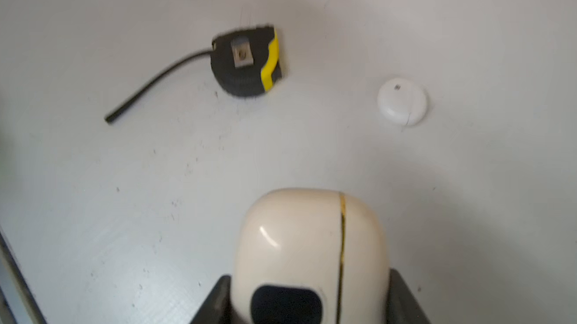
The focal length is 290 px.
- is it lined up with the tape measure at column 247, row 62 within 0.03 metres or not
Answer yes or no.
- no
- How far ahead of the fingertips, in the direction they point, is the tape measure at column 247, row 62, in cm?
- 22.5 centimetres
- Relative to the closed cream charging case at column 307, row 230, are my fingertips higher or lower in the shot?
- lower
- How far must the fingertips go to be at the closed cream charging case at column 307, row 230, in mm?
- 27 millimetres
